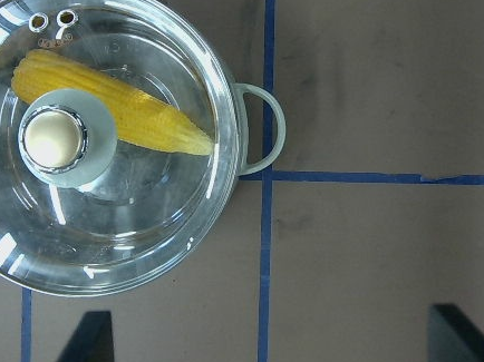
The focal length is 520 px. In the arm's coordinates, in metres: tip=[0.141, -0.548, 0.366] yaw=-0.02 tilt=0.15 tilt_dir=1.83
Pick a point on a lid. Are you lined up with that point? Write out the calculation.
Lid: at (148, 216)
Spot straight below the gripper: (256, 201)
Error right in the image ~ -0.100 m
Error up in the image ~ -0.008 m
Image right, in the arm's axes = (cos(yaw), sin(yaw)) = (cos(-0.02), sin(-0.02)) = (1.000, -0.020)
Image up, in the arm's axes = (-sin(yaw), cos(yaw)) = (0.020, 1.000)
Move = error right * image right + error up * image up = -0.100 * (1.000, -0.020) + (-0.008) * (0.020, 1.000) = (-0.100, -0.006) m
New position = tip + move = (0.141, -0.548) + (-0.100, -0.006) = (0.041, -0.554) m
Distance to move = sqrt((-0.100)**2 + (-0.006)**2) = 0.100 m
Lined up (within 0.02 m)? 0.100 >= 0.02, so no
